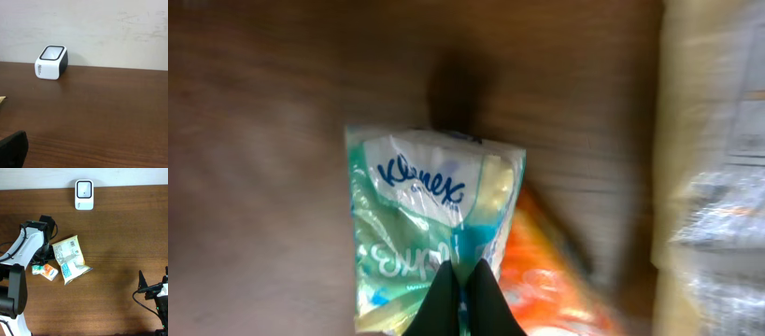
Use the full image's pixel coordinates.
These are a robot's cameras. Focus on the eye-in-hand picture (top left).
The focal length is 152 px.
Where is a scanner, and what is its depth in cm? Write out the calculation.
Pixel: (51, 61)
Endpoints: (35, 61), (67, 63)
Apparent size = √((67 - 35)² + (63 - 61)²) = 32 px
Physical size ≈ 11.9 cm
Distance = focal length · physical size / apparent size = 152 · 11.9 / 32 = 56.5 cm
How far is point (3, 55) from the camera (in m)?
0.679
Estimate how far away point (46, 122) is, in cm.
35.1
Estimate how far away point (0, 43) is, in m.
0.653
